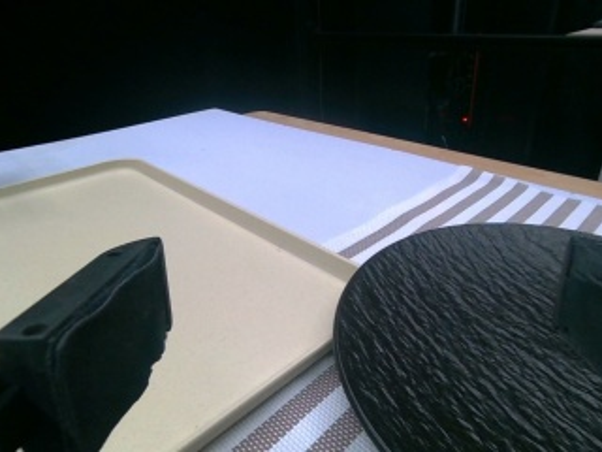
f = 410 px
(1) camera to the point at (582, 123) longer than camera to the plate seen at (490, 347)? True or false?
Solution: True.
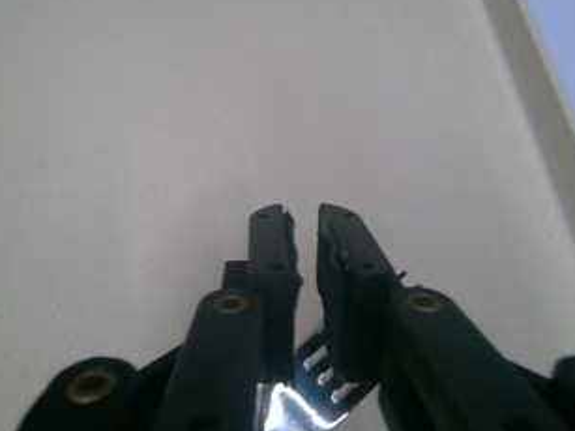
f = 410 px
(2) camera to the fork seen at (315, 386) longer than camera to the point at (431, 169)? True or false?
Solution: False.
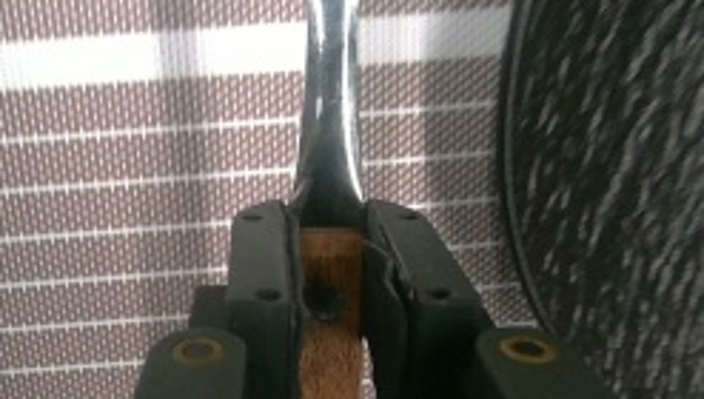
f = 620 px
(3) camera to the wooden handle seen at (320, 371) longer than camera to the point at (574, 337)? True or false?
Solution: False.
